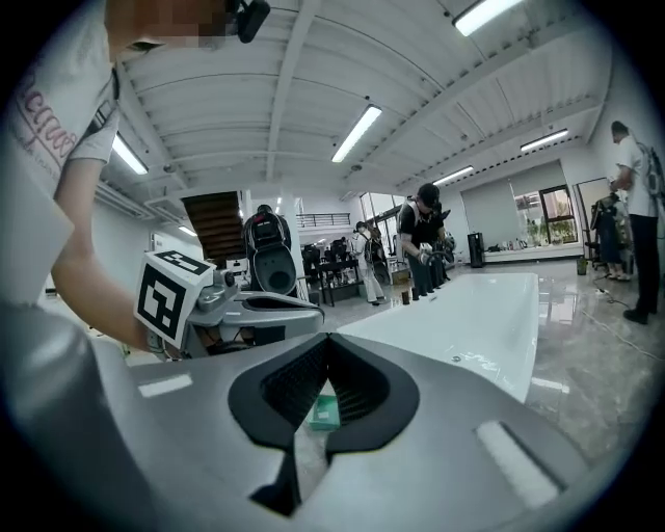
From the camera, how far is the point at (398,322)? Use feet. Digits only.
2.4
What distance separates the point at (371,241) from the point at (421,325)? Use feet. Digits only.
6.9
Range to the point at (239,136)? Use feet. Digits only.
5.6
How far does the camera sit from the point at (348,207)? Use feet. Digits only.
14.9
